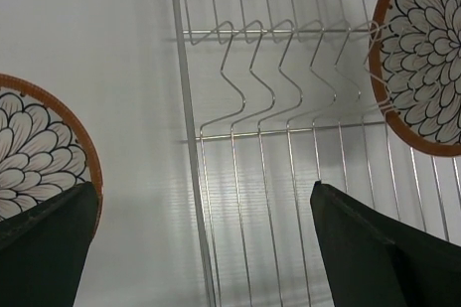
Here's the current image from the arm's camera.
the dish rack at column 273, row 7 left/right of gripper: right
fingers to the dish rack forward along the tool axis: 0.318 m
